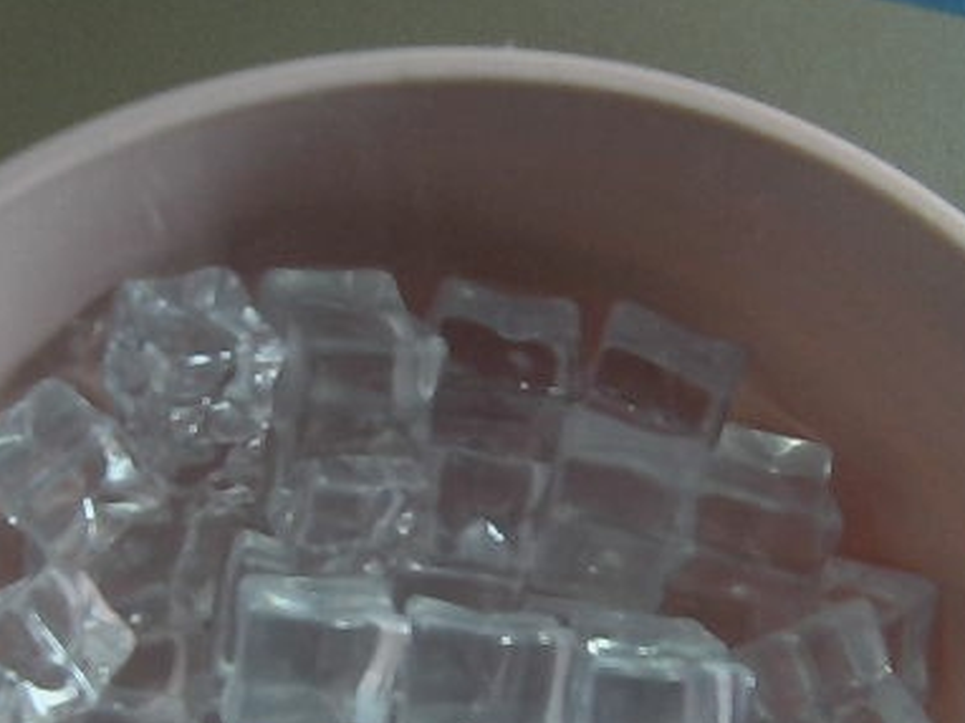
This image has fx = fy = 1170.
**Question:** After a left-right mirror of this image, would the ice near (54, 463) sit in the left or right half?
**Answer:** right

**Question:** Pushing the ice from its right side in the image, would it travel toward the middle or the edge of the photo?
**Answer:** the edge

